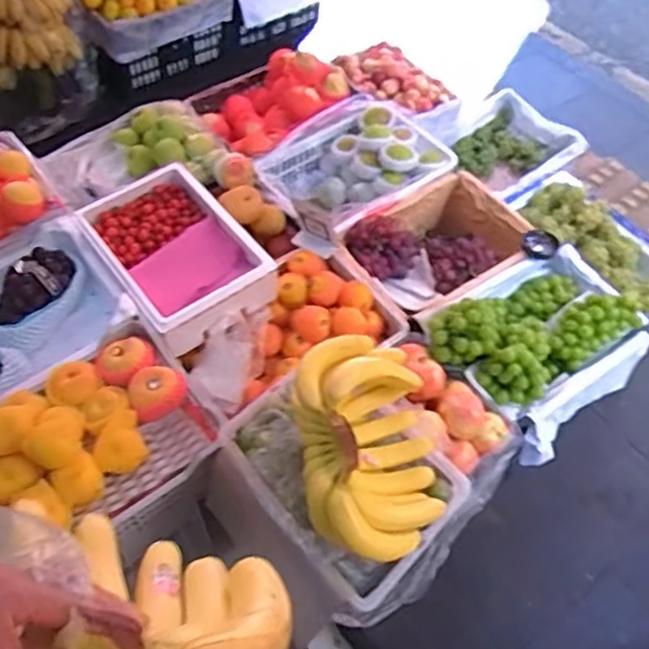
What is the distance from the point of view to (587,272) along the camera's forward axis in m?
1.755

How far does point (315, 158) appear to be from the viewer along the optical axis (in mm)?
2059

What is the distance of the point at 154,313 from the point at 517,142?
1589 millimetres

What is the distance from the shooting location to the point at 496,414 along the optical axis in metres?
1.435

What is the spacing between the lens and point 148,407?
1.255 m

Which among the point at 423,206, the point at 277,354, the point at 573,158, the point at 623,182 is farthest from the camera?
the point at 623,182

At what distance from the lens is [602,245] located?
201.0cm

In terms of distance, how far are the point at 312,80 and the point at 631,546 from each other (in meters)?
1.687

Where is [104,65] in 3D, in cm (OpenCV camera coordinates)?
(-85.0, -100.1, 249.0)

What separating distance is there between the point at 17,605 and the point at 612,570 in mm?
1525

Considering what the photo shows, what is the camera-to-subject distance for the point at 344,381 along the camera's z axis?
3.469 ft

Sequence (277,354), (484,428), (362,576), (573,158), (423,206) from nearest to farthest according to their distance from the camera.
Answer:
1. (362,576)
2. (484,428)
3. (277,354)
4. (423,206)
5. (573,158)

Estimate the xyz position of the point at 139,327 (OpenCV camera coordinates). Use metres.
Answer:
(-0.388, 0.007, 1.355)

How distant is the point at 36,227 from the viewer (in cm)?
151.6

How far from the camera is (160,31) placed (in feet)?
8.221

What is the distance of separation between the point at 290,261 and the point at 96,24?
140.9 cm

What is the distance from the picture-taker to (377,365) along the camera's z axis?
109.4 cm

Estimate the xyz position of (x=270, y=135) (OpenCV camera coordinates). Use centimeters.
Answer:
(-16.9, -59.1, 203.4)

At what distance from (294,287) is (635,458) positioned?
1006 millimetres

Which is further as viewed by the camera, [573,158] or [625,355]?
[573,158]

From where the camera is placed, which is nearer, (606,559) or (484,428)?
(484,428)

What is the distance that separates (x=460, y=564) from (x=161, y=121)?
4.625ft

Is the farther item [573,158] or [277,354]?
[573,158]
